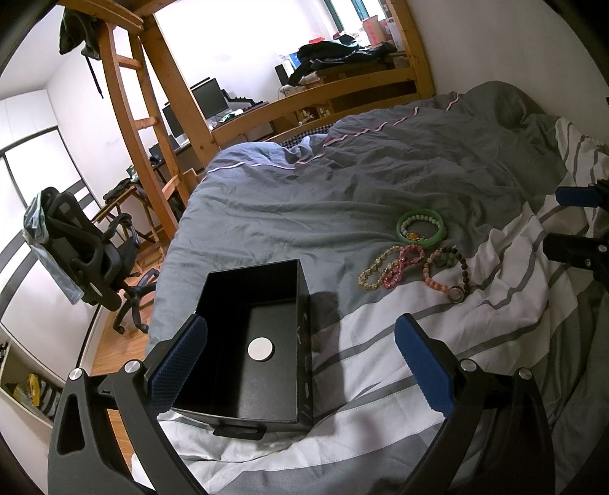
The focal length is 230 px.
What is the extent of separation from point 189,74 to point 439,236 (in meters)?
2.296

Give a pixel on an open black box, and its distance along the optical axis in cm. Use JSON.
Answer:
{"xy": [251, 343], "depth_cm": 26.4}

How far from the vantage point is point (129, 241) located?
128.7 centimetres

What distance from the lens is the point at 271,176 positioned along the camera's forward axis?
55.5 cm

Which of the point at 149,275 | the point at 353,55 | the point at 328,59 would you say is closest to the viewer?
the point at 353,55

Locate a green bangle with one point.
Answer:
(421, 227)

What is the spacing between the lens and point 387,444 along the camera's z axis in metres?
0.127

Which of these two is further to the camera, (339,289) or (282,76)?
(282,76)

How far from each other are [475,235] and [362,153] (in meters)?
0.353

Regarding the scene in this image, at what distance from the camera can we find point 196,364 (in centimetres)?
20.5

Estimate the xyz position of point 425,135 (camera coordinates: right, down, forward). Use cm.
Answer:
(31.4, -30.1, 48.5)

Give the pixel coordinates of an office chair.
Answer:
[80,251]

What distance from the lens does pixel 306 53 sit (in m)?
0.928

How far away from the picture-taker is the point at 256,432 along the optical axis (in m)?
0.152

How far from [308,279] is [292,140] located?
2.492ft

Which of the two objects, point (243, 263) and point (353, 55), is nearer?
point (243, 263)

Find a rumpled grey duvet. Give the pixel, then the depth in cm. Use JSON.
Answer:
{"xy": [343, 190], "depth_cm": 41.3}

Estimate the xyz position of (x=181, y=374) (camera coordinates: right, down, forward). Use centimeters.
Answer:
(-5.0, 5.0, 7.8)

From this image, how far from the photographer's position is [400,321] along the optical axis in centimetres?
10.5

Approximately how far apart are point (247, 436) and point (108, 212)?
6.948 feet

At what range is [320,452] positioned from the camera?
0.137 m
